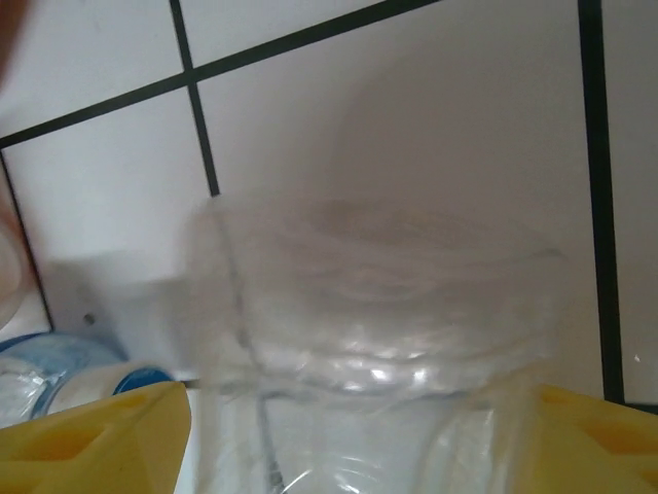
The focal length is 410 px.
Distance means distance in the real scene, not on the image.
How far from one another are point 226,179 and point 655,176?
0.344 ft

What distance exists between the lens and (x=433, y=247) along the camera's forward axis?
102 mm

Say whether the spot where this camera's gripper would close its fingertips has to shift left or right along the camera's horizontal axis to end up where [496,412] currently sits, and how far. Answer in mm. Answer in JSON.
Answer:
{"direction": "right", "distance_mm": 35}

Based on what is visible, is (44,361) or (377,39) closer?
(377,39)

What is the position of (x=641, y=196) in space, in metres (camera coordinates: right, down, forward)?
(0.065, -0.011, 0.083)

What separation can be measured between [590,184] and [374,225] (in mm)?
49

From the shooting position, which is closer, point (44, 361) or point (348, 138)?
point (348, 138)

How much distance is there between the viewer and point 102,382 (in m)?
0.105

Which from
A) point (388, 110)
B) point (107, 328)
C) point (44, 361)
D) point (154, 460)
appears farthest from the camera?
point (107, 328)

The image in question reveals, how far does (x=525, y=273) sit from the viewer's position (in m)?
0.095

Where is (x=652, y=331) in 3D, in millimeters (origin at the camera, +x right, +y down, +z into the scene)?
(70, 17, 87)

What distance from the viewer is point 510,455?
0.083 meters

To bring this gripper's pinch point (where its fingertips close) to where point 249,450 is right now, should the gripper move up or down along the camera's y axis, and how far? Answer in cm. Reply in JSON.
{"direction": "down", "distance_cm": 3.5}

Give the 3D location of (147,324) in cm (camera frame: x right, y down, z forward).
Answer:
(-6.6, 2.7, 14.8)

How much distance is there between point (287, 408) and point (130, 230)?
0.267 ft

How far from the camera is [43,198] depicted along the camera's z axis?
0.509 feet

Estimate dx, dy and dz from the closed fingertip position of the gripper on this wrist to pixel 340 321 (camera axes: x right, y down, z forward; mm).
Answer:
(1, -14, 24)

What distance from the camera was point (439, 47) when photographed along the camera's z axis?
0.301 ft

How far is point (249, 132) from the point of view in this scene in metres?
0.115

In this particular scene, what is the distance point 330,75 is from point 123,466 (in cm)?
9.4

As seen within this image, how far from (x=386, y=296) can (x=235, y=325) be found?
0.052 meters

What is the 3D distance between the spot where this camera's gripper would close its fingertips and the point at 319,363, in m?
0.030

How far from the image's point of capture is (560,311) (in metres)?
0.094

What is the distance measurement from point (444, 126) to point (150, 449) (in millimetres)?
92

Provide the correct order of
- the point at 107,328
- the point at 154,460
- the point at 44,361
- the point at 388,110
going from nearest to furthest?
the point at 154,460
the point at 388,110
the point at 44,361
the point at 107,328

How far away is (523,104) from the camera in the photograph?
0.287 ft
